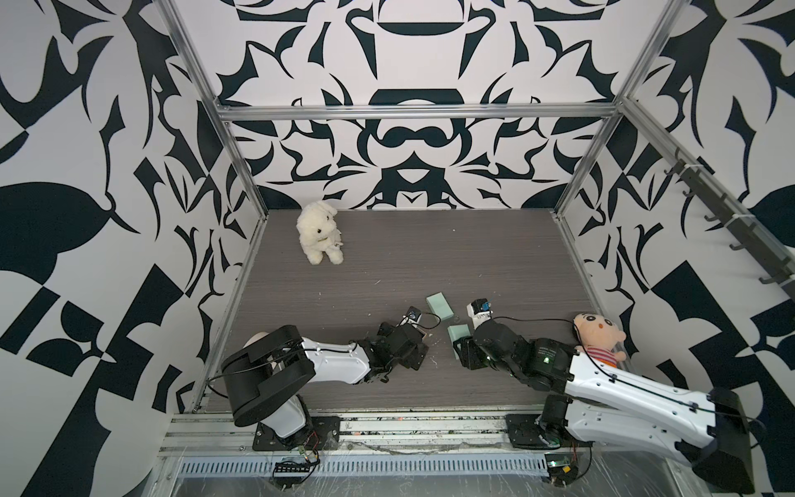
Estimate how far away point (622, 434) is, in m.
0.552
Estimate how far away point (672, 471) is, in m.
0.713
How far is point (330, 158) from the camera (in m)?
1.087
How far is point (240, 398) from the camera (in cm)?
43.4
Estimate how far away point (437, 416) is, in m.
0.790
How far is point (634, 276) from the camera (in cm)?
89.5
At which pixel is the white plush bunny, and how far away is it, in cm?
(320, 235), 95.1 cm
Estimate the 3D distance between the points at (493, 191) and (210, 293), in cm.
103.2
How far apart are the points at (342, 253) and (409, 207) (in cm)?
34.8
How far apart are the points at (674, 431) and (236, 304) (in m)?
1.097
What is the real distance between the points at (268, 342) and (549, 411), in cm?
60.3
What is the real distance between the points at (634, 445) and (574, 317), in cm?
38.8
